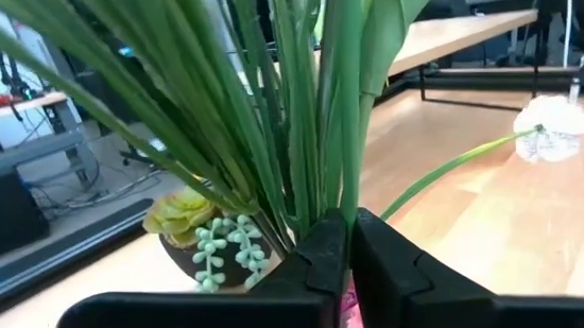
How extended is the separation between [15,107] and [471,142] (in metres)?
3.140

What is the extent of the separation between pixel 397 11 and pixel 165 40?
0.213ft

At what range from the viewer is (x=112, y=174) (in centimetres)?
333.7

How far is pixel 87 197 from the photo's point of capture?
9.729 ft

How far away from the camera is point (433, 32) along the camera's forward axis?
17.95 inches

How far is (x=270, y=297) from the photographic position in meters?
0.035

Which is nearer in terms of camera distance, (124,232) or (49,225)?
(124,232)

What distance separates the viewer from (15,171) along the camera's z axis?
7.961 feet

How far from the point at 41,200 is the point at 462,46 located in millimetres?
3327

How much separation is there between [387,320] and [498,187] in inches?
13.81

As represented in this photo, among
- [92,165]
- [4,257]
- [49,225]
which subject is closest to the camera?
[4,257]

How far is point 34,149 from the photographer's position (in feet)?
8.764

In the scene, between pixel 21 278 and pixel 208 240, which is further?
pixel 21 278

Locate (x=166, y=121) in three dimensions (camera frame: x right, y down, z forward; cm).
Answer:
(-3.6, -1.2, 10.1)

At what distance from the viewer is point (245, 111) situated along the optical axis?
3.96 inches

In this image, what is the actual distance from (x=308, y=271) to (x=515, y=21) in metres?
0.505

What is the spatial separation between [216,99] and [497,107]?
23.04 inches

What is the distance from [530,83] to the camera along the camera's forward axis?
23.27 inches

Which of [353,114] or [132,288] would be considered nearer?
[353,114]

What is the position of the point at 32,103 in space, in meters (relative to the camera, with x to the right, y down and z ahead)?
(-1.945, -0.455, 2.640)

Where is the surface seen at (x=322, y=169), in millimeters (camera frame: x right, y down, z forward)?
(9, 2, 105)

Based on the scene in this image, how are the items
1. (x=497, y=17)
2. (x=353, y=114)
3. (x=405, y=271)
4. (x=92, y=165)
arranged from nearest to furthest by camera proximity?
1. (x=405, y=271)
2. (x=353, y=114)
3. (x=497, y=17)
4. (x=92, y=165)

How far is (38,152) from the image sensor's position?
269.7cm
